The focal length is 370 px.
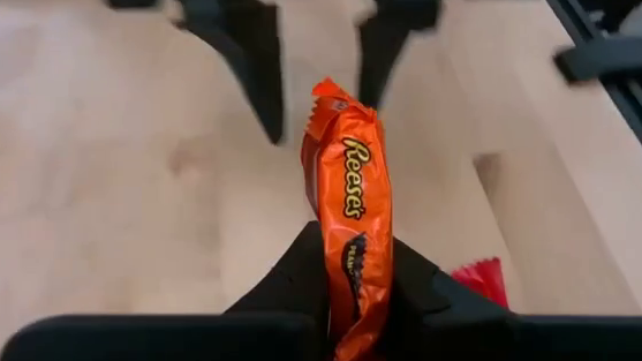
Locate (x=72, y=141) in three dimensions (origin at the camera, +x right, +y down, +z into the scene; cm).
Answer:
(-16.8, -2.6, 24.7)

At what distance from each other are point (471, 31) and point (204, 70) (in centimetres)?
19.4

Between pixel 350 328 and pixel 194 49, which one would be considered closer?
pixel 350 328

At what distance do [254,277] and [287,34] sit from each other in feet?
0.603

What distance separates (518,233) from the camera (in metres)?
0.191

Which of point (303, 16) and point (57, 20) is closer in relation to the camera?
point (303, 16)

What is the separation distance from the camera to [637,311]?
169 millimetres

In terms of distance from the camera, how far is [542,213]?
195 mm

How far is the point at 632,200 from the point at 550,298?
0.073 metres

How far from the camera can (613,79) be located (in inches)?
9.15

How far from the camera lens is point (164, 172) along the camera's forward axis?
0.229 m

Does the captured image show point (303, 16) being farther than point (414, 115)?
Yes

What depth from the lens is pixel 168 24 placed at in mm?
298

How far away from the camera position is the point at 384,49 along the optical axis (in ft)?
0.501

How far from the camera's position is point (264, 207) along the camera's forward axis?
21.1 centimetres

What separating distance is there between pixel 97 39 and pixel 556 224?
0.348 m

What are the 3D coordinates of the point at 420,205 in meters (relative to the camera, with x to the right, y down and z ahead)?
(0.053, 0.014, 0.203)
